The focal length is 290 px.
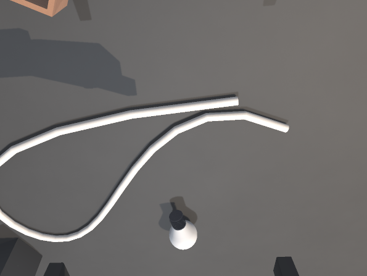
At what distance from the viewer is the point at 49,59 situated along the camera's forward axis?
0.637 ft

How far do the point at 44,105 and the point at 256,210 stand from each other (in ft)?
0.728

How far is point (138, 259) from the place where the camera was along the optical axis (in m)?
0.341

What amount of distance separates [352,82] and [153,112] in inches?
5.95

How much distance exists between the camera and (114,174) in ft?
0.850

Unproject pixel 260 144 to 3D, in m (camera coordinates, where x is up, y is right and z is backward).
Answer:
(-0.006, 0.066, -0.246)

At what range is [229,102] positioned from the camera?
0.213 metres

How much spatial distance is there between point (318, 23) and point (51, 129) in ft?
0.681

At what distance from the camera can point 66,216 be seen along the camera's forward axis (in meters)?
0.289

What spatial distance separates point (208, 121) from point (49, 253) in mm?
244

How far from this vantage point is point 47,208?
0.922 feet

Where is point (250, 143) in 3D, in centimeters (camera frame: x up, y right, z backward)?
(-0.5, 5.7, -24.5)

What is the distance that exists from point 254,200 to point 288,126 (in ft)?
0.306

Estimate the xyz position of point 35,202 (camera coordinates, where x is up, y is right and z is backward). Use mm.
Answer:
(-62, -142, -276)

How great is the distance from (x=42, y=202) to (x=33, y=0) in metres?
0.192

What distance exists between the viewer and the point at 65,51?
0.191 m

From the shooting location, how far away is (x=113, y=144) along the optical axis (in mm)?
239

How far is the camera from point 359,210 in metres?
0.306
